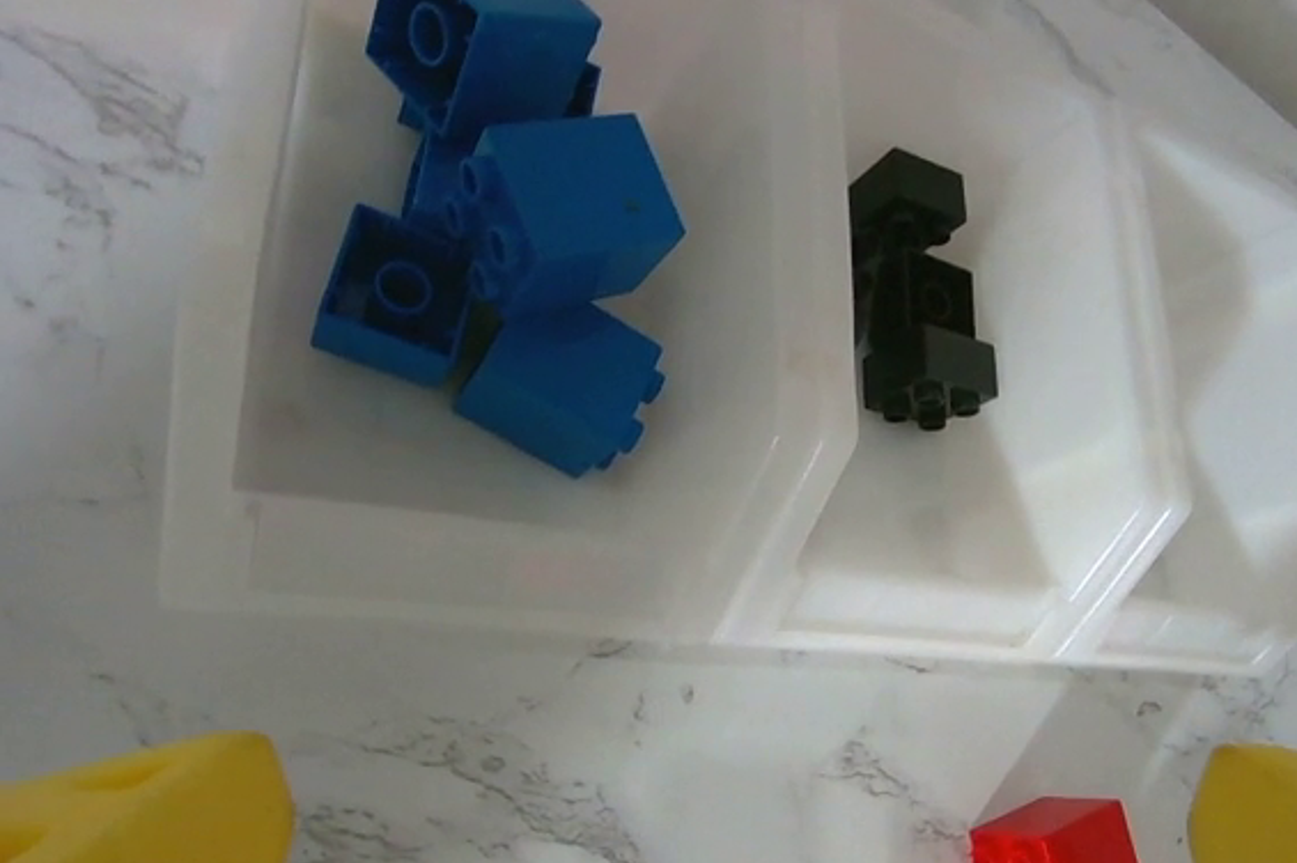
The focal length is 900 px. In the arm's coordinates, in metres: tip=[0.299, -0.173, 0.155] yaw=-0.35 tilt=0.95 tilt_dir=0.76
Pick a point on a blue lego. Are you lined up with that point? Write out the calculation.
Blue lego: at (485, 40)
Where the gripper would land if lowered straight down: (420, 779)
Gap right in the picture ≈ -0.019 m (as if seen from straight overhead; perspective puts the point's pixel right of the landing spot)
Gap up in the picture ≈ 0.155 m
Picture right, in the arm's axes = (cos(yaw), sin(yaw)) = (cos(-0.35), sin(-0.35)) = (0.939, -0.343)
Picture up, in the arm's axes = (-sin(yaw), cos(yaw)) = (0.343, 0.939)
Move = gap right × picture right + gap up × picture up = -0.019 × (0.939, -0.343) + 0.155 × (0.343, 0.939) = (0.035, 0.152) m
Target = tip + move = (0.299, -0.173) + (0.035, 0.152) = (0.334, -0.021) m
Length of the move = √(0.035² + 0.152²) = 0.156 m
Lined up (within 0.02 m)? 0.156 ≥ 0.02, so no
